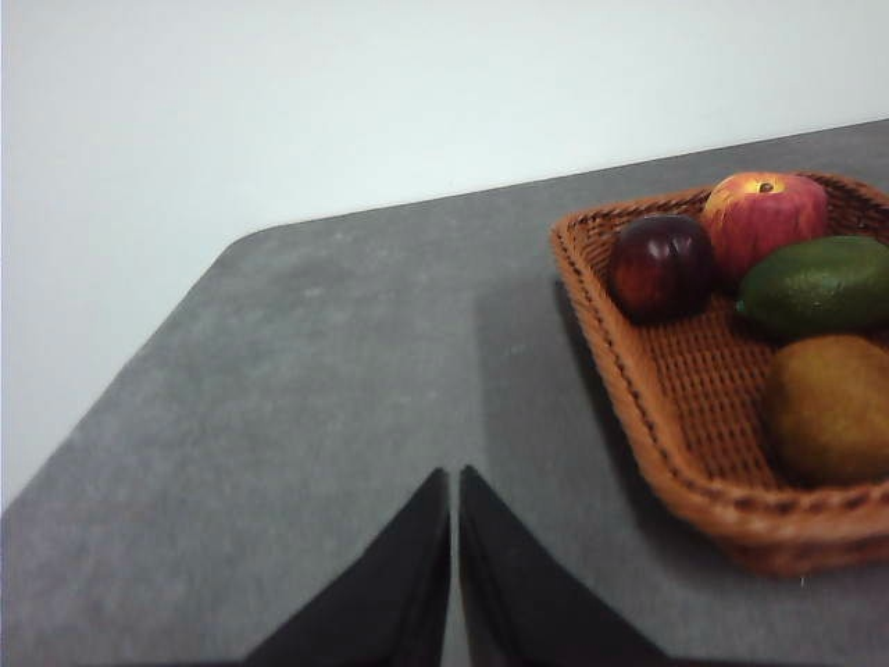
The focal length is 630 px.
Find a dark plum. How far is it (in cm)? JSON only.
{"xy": [660, 264], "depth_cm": 35.8}
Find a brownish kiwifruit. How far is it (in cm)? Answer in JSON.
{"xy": [829, 406], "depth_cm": 24.3}
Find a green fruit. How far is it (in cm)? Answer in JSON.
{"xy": [817, 282], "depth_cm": 31.6}
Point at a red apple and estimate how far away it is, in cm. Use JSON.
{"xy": [764, 217], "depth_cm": 35.7}
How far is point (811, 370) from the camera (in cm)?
25.9
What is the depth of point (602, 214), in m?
0.431
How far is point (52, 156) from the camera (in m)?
0.686
